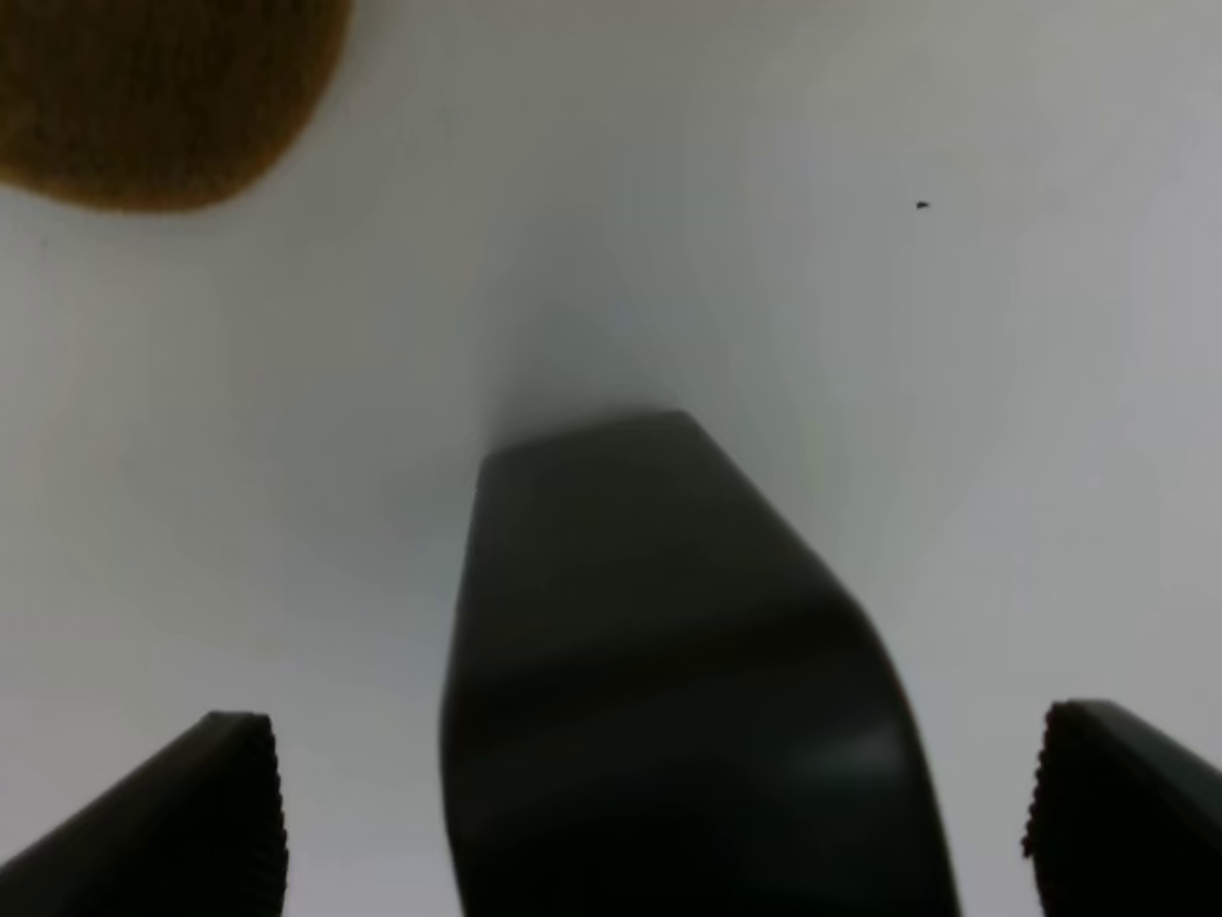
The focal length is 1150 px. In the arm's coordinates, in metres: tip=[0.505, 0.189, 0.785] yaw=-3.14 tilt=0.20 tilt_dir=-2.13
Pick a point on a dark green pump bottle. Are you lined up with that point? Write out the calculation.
Dark green pump bottle: at (669, 612)
Spot straight below the gripper: (603, 578)
Offset right in the picture ≈ -0.002 m
Offset up in the picture ≈ 0.025 m (measured in the arm's xy plane; from this camera angle, the point appears below the landing spot)
Picture right, in the arm's axes = (cos(yaw), sin(yaw)) = (cos(-3.14), sin(-3.14)) = (-1.000, -0.002)
Picture up, in the arm's axes = (-sin(yaw), cos(yaw)) = (0.002, -1.000)
Move = offset right × picture right + offset up × picture up = -0.002 × (-1.000, -0.002) + 0.025 × (0.002, -1.000) = (0.002, -0.025) m
Target = tip + move = (0.505, 0.189) + (0.002, -0.025) = (0.507, 0.164) m
Distance to move = √(0.002² + (-0.025)²) = 0.025 m
Lined up (within 0.02 m)? 0.025 ≥ 0.02, so no
